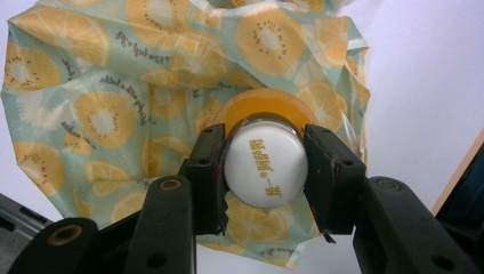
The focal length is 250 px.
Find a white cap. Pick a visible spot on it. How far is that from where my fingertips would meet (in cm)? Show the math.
Where the fingertips would meet: pixel (263, 153), depth ≈ 11.4 cm
White cap: pixel (266, 160), depth ≈ 9.3 cm
Forward = object depth - fingertip depth = 9.3 - 11.4 = -2.1 cm
Right of the fingertips ≈ 0.0 cm
Down from the fingertips ≈ 0.1 cm
Total distance = √(forward² + right² + down²) = √((-2.1)² + 0.0² + 0.1²) = 2.1 cm
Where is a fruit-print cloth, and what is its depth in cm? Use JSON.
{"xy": [127, 69], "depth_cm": 17.5}
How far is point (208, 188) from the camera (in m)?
0.078
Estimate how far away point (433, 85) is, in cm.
23.5
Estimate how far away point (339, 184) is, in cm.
7.5
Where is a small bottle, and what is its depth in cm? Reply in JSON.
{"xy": [264, 117], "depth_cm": 10.2}
